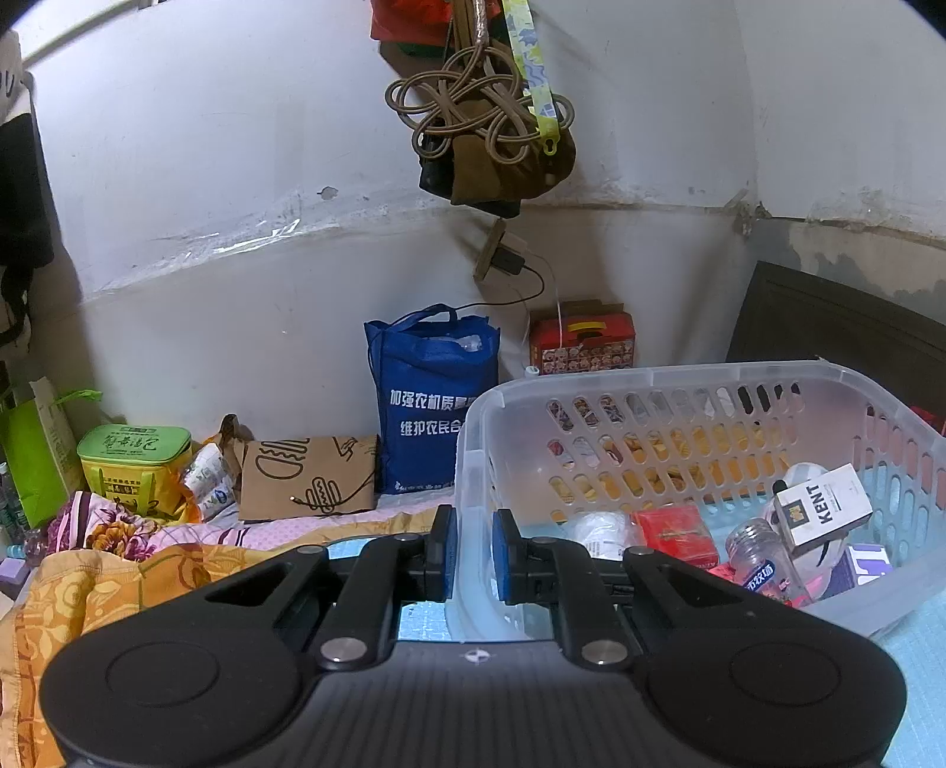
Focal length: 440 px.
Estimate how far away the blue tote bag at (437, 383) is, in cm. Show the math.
Actual span ≈ 37.3 cm
Edge pixels: (429, 306), (448, 486)
Span in the image = √((448 - 429)² + (486 - 306)²) = 181 px
Depth = focal length × actual span / span in the image = 440 × 37.3 / 181 = 90.7 cm
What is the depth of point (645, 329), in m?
1.084
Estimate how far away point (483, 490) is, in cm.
17.9
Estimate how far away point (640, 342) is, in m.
1.097
